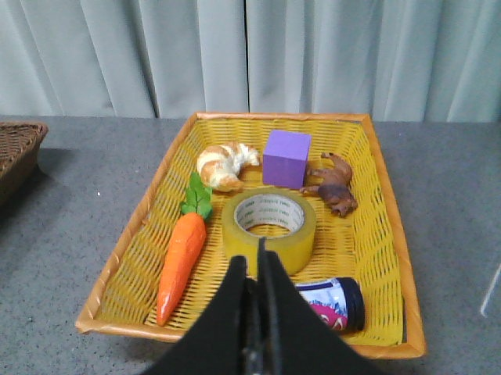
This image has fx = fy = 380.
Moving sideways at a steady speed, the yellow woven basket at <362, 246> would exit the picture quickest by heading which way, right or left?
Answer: Right.
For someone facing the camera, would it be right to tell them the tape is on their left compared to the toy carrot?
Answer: Yes.
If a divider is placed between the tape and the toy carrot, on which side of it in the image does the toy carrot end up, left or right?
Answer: Left.
